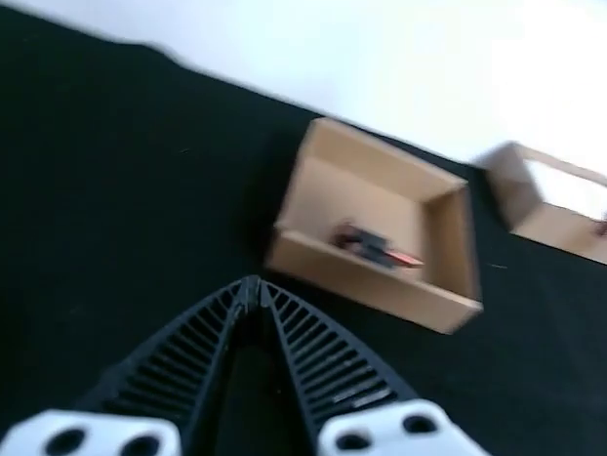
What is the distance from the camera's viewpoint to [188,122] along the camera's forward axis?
386 mm

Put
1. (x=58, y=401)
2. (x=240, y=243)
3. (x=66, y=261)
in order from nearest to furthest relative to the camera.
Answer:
(x=58, y=401) → (x=66, y=261) → (x=240, y=243)

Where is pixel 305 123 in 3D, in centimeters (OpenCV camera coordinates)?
(0.3, -10.8, 45.7)

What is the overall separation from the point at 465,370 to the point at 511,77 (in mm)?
292

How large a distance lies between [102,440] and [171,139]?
0.32 metres

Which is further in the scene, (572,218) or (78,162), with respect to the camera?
(572,218)

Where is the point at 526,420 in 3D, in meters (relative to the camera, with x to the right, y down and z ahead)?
(0.151, 0.130, 0.307)

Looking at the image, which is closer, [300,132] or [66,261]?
[66,261]

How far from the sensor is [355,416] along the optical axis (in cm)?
7.9

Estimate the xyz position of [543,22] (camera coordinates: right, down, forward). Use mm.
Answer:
(217, -185, 403)

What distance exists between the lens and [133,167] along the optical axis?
32.6 centimetres

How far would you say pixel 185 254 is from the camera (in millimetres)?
294

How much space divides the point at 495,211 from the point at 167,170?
336 mm

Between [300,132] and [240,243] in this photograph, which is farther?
[300,132]

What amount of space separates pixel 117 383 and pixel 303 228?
0.864 feet

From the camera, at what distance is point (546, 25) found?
404 millimetres

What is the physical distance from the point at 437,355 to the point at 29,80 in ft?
1.24

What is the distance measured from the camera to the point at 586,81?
0.45 meters

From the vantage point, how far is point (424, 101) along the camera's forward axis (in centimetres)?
45.7

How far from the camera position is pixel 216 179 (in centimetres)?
35.3

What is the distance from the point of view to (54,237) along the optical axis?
267 millimetres

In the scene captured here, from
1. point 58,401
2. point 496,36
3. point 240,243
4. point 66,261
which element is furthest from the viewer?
point 496,36

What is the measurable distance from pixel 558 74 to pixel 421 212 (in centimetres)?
19.9
